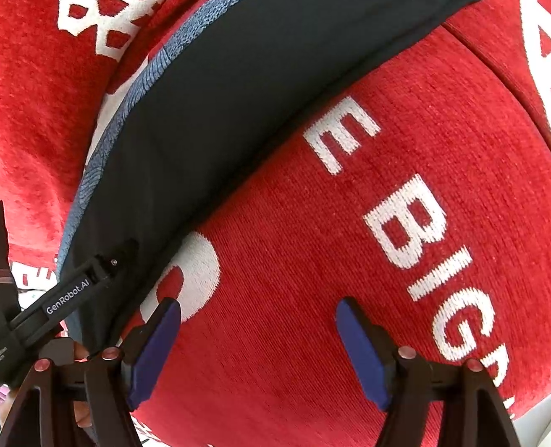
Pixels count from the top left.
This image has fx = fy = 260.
Is it point (166, 95) or point (129, 430) that's farther from the camera?
a) point (129, 430) b) point (166, 95)
Answer:
b)
point (428, 94) further from lens than point (224, 41)
a) Yes b) No
Answer:
b)
Point (286, 344) and point (224, 41): distance?
a) 0.199 m b) 0.431 m
Answer:
a)
Tell me which of point (424, 267) and point (286, 344) sits nearer to the lens.
a) point (424, 267) b) point (286, 344)
Answer:
a)
How far away does point (452, 148) sit from the point where this was shot?
a) 0.095 m b) 0.059 m
Answer:
a)
